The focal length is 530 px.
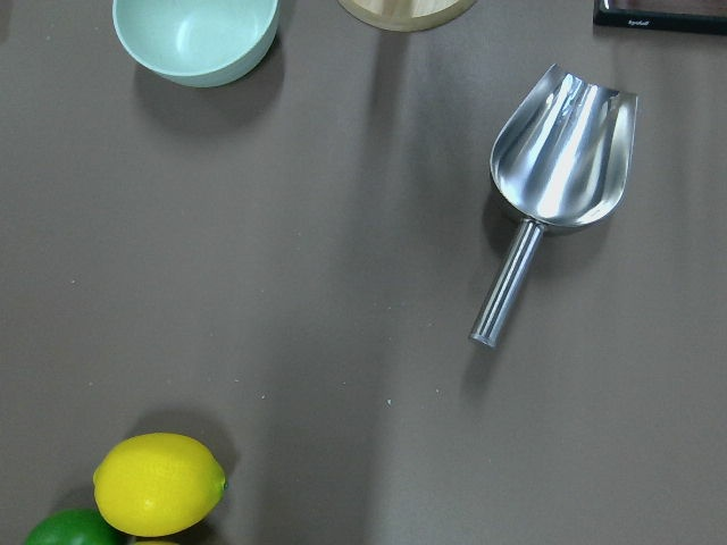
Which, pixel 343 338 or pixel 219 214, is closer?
pixel 343 338

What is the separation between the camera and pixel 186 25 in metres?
0.465

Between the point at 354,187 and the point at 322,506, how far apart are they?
0.250 m

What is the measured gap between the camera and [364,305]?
16.37 inches

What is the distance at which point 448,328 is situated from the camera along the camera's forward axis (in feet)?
1.336

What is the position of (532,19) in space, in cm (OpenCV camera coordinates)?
(14.2, -21.4, 44.7)

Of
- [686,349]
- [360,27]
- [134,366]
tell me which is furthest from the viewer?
[360,27]

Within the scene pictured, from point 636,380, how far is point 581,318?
5.9cm

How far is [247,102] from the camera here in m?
0.456

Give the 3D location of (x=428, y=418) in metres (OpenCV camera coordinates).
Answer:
(0.048, 0.112, 0.397)

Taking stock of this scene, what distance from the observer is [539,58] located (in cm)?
44.0

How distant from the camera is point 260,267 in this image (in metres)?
0.429

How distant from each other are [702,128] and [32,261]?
563 millimetres

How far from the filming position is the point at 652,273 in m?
0.401

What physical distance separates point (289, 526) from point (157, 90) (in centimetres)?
38.1

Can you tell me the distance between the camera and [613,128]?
0.403 metres

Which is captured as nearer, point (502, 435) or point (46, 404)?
point (502, 435)

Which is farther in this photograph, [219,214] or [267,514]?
[219,214]

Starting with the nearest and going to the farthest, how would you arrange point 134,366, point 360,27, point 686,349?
point 686,349 < point 134,366 < point 360,27

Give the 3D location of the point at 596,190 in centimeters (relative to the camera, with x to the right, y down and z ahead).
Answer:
(17.1, -5.9, 38.6)

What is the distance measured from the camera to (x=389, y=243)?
0.423 m

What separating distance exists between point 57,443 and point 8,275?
0.149 meters
